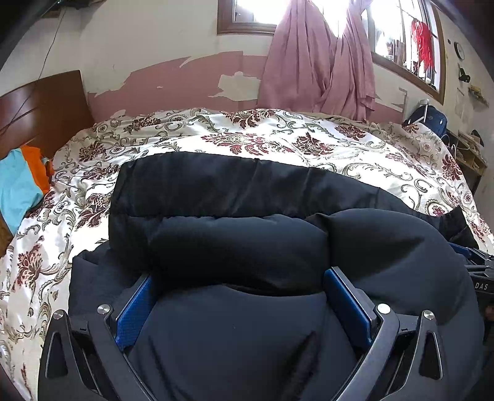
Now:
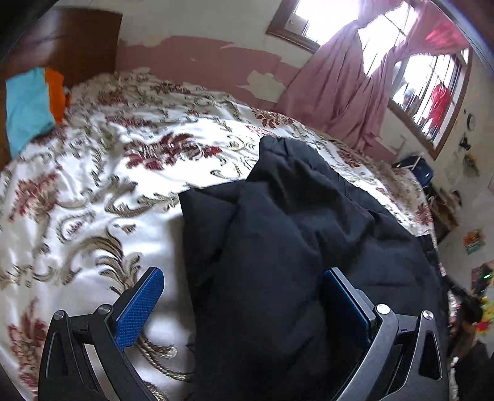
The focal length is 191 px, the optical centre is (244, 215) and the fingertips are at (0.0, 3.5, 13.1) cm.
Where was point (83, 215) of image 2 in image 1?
[57, 278]
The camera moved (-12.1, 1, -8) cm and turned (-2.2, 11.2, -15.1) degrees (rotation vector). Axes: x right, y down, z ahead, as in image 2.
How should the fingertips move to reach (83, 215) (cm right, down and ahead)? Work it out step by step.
Same point in image 1: (57, 278)
Lens distortion: too large to triangulate
Depth ≈ 19.4 cm
Right of the camera ≈ -22.1 cm
Down from the camera ≈ 0.0 cm
From the fingertips = (right, down, depth) - fingertips = (-22.1, 0.0, 19.4) - (0.0, 3.5, 13.1) = (-22.1, -3.5, 6.3) cm
Between the fingers? no
